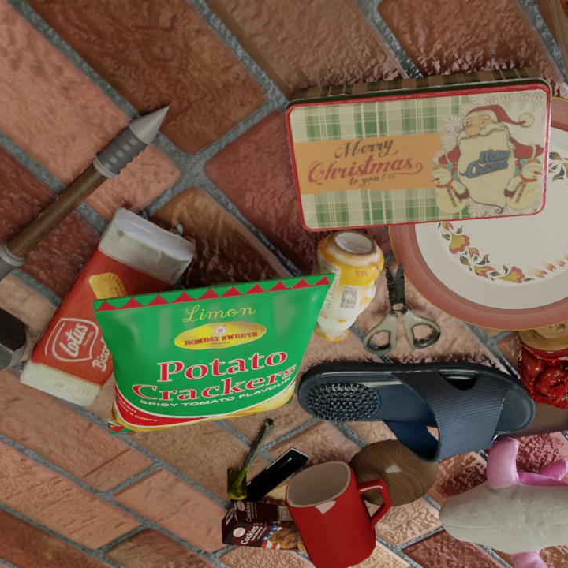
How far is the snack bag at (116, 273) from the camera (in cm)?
67.9
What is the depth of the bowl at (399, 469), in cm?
89.1
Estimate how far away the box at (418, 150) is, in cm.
58.5
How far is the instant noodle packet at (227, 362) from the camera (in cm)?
68.0
